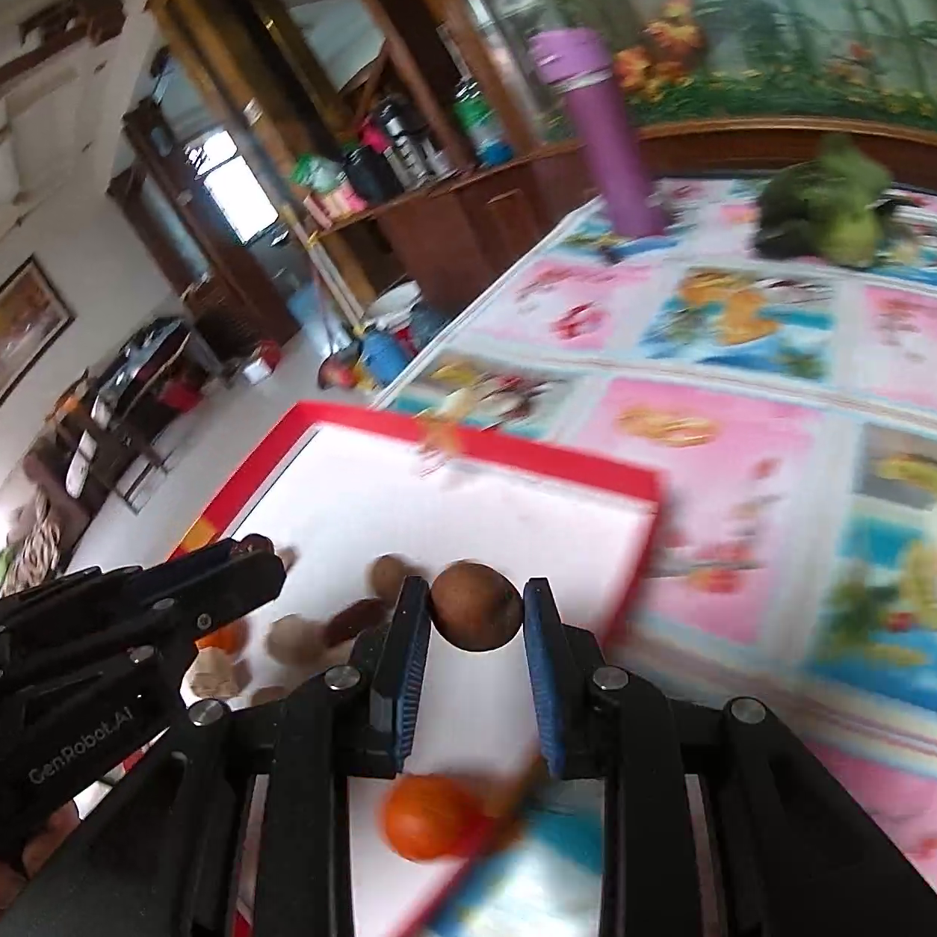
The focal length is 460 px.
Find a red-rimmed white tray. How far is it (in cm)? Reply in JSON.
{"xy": [338, 483], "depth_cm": 28.5}
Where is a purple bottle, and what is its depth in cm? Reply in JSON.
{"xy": [595, 88], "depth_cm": 29.0}
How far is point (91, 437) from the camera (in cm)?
228.3
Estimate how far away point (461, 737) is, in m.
0.15
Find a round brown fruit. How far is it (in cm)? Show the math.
Position in the image: (474, 601)
Opposite edges: (477, 563), (477, 651)
Size in the image = 651 - 563 = 88 px
Real size ≈ 2.3 cm
Distance = focal length · real size / size in the image = 460 · 2.3 / 88 = 12.0 cm
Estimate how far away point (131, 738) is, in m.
0.06
